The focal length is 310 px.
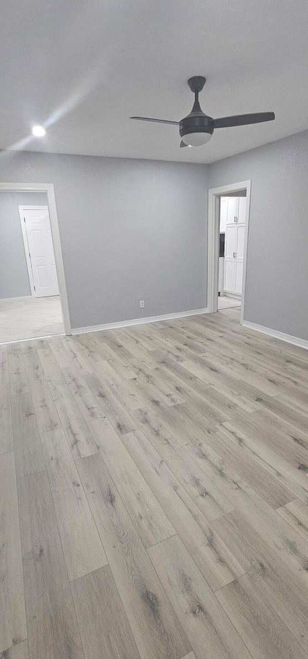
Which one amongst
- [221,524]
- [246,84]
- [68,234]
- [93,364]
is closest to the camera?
[221,524]

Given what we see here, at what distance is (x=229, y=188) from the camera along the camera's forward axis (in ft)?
16.1

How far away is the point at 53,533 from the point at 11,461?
728 mm

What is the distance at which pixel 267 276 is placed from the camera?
4.46 metres

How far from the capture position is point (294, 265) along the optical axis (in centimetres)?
402

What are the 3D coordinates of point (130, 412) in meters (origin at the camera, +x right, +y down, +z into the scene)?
(-0.20, 0.72, 2.72)

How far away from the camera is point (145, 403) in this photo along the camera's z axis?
286 centimetres

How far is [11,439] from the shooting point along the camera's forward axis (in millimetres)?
2426

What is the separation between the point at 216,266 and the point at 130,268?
5.44 feet

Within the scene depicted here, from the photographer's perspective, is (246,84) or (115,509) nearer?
(115,509)

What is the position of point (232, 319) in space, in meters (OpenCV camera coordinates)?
(1.39, -0.18, 5.54)

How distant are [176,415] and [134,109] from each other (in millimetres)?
2761

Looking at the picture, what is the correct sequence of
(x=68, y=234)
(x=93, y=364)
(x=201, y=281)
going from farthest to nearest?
(x=201, y=281) > (x=68, y=234) > (x=93, y=364)

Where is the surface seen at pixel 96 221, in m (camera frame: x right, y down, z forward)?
(-0.85, -1.62, 4.69)

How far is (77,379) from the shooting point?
338 cm

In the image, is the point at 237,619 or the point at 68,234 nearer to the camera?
the point at 237,619

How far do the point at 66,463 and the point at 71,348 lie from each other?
92.8 inches

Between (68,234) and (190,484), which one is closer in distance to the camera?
(190,484)

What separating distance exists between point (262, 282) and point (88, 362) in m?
2.72

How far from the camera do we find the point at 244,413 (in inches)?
104

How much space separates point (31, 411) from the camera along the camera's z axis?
9.15ft

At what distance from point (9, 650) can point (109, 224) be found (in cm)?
457

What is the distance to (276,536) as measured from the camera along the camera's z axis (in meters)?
1.56
